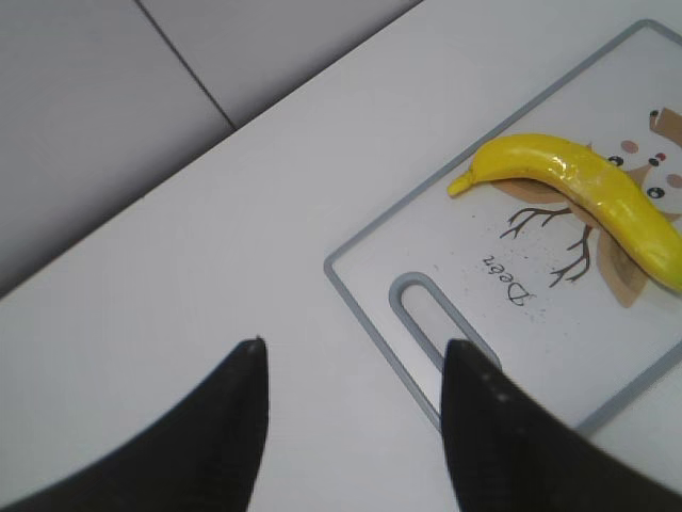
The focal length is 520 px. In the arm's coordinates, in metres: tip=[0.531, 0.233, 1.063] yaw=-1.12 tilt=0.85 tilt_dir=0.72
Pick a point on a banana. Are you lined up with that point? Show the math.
Banana: at (552, 160)
Where the gripper would land if lowered straight down: (465, 462)
Offset right in the picture ≈ 0.087 m
Offset up in the picture ≈ 0.210 m
Picture right, in the arm's axes = (cos(yaw), sin(yaw)) = (cos(-1.12), sin(-1.12)) = (0.436, -0.900)
Picture up, in the arm's axes = (-sin(yaw), cos(yaw)) = (0.900, 0.436)
Move = offset right × picture right + offset up × picture up = 0.087 × (0.436, -0.900) + 0.210 × (0.900, 0.436) = (0.227, 0.013) m
New position = tip + move = (0.531, 0.233) + (0.227, 0.013) = (0.758, 0.246) m
Length of the move = √(0.227² + 0.013²) = 0.227 m
Lined up (within 0.02 m)? 0.227 ≥ 0.02, so no
